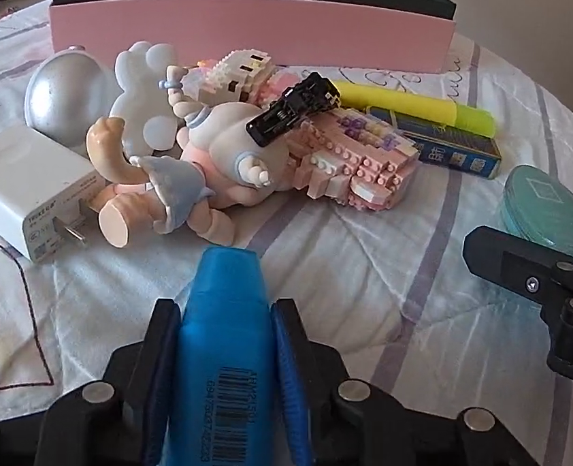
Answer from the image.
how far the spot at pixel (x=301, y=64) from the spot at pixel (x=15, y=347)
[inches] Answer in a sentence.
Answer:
The vector from the spot at pixel (x=301, y=64) to the spot at pixel (x=15, y=347) has a length of 9.3 inches.
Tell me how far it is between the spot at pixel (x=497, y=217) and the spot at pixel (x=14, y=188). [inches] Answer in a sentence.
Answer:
From the spot at pixel (x=497, y=217) to the spot at pixel (x=14, y=188) it is 8.0 inches.
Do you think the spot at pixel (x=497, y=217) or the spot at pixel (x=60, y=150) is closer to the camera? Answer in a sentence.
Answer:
The nearer to the camera, of the spot at pixel (x=497, y=217) and the spot at pixel (x=60, y=150), is the spot at pixel (x=60, y=150).
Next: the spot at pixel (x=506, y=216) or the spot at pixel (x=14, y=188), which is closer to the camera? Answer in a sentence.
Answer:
Of the spot at pixel (x=506, y=216) and the spot at pixel (x=14, y=188), the one in front from the camera's view is the spot at pixel (x=14, y=188).
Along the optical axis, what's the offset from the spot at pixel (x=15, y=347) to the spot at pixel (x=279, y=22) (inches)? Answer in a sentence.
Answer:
Compared with the spot at pixel (x=15, y=347), the spot at pixel (x=279, y=22) is farther from the lens by 5.4 inches.
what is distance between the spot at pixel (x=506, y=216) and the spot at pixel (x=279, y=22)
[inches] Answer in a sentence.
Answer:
Measured in 3D, the distance from the spot at pixel (x=506, y=216) to the spot at pixel (x=279, y=22) is 6.9 inches.
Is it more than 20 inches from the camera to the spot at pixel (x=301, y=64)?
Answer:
No.
